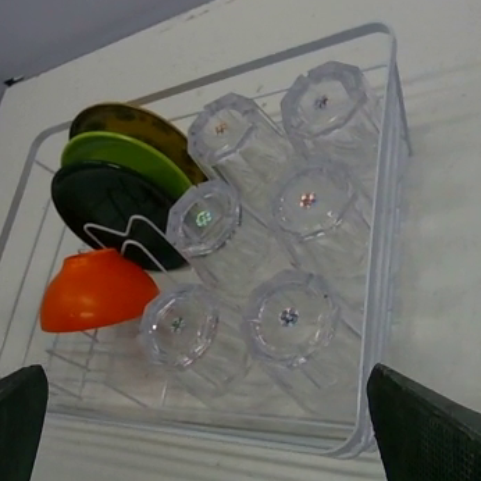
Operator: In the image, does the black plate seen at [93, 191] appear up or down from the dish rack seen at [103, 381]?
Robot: up
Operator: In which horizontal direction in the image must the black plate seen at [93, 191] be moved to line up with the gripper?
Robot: right
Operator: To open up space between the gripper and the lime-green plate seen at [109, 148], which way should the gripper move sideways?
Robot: right
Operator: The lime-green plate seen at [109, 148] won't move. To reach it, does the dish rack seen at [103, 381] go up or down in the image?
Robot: up
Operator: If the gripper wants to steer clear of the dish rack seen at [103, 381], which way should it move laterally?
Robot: right
